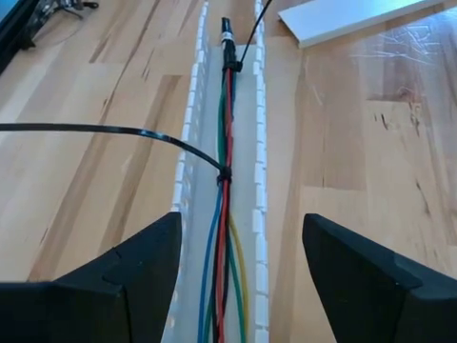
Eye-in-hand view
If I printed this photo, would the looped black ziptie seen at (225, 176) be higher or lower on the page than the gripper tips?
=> In the photo, the looped black ziptie seen at (225, 176) appears higher than the gripper tips.
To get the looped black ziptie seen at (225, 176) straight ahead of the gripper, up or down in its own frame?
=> It's down.
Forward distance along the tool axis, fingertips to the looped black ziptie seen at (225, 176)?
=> 11.7 centimetres ahead.
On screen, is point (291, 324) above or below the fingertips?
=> In the image, point (291, 324) is below the fingertips.
